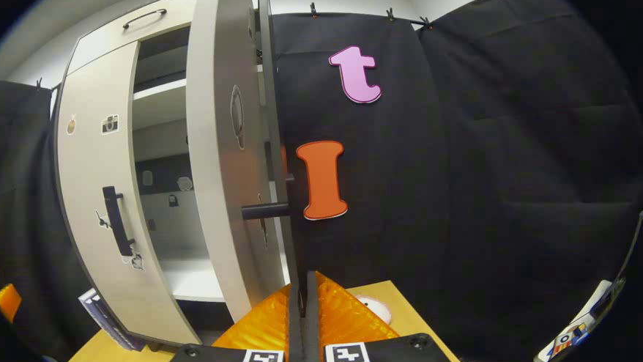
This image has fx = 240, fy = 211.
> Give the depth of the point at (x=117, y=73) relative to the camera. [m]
Roughly 0.251 m from the viewpoint.
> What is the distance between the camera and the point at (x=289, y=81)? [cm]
Depth: 79.7 cm.
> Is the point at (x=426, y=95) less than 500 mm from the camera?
No
